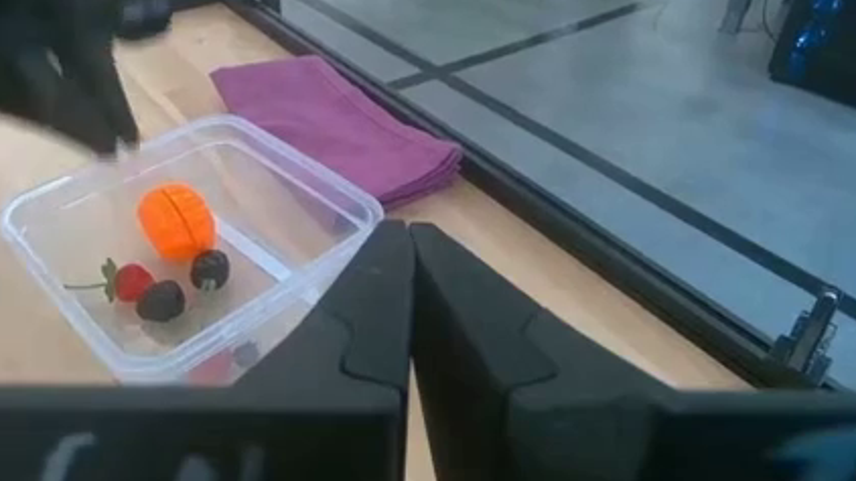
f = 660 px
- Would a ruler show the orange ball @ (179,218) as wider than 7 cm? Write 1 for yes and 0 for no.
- 0
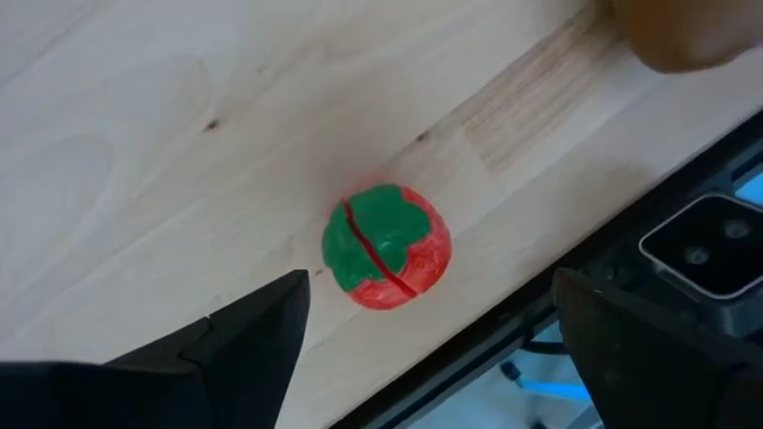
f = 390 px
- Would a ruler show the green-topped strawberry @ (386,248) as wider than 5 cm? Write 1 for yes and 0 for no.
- 0
